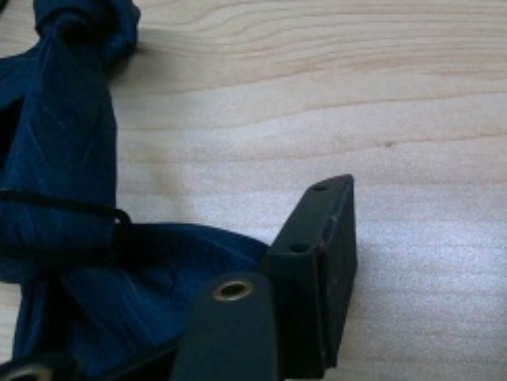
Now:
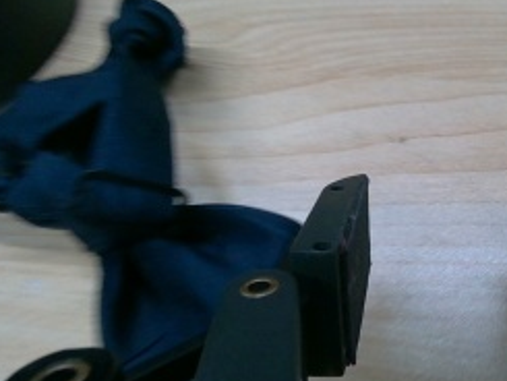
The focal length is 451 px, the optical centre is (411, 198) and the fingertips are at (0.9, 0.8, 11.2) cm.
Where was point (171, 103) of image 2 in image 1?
[120, 95]
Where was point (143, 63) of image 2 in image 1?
[81, 49]
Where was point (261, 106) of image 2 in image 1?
[228, 101]
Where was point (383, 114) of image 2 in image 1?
[368, 114]
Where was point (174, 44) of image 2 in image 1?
[122, 26]
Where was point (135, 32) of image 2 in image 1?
[70, 11]
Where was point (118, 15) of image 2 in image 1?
out of view
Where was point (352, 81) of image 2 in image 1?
[333, 74]
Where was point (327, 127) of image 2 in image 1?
[304, 127]
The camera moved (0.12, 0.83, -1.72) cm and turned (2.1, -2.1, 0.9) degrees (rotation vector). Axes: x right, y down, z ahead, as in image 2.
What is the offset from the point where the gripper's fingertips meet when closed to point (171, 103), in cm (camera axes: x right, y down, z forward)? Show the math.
Match in image 1: (120, 95)
Lens distortion: small
Without the rotation = (120, 95) rotated by (-2.1, 2.1, -0.9) degrees = (144, 119)
Disparity in x = 144 - 171 = -27 px
Pixels from centre = 144 - 411 = -267 px
Depth = (focal length * move right - pixels from centre * move ahead) / disparity = (451 * 0.12 - (-267) * (-1.72)) / (-27) = (54.12 - 459.24) / (-27) = -405.12 / (-27) = 15.0 cm
Right of the camera = (x - centre x) * depth / focal length = (171 - 411) * 15.0 / 451 = -8.0 cm
Down from the camera = (y - centre y) * depth / focal length = (103 - 198) * 15.0 / 451 = -3.2 cm
Offset = (right, down, depth) - fingertips = (-8.0, -3.2, 15.0) - (0.9, 0.8, 11.2) = (-8.9, -4.0, 3.8) cm
Is that point where the fingertips would close? no
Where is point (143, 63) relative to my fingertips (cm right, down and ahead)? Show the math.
Match in image 1: (81, 49)
Lens distortion: small
Without the rotation = (81, 49) rotated by (-2.1, 2.1, -0.9) degrees = (107, 76)
Disparity in x = 107 - 143 = -36 px
Pixels from centre = 107 - 411 = -304 px
Depth = (focal length * move right - pixels from centre * move ahead) / disparity = (451 * 0.12 - (-304) * (-1.72)) / (-36) = (54.12 - 522.88) / (-36) = -468.76 / (-36) = 13.0 cm
Right of the camera = (x - centre x) * depth / focal length = (143 - 411) * 13.0 / 451 = -7.7 cm
Down from the camera = (y - centre y) * depth / focal length = (63 - 198) * 13.0 / 451 = -3.9 cm
Offset = (right, down, depth) - fingertips = (-7.7, -3.9, 13.0) - (0.9, 0.8, 11.2) = (-8.6, -4.7, 1.8) cm
Is that point where the fingertips would close? no
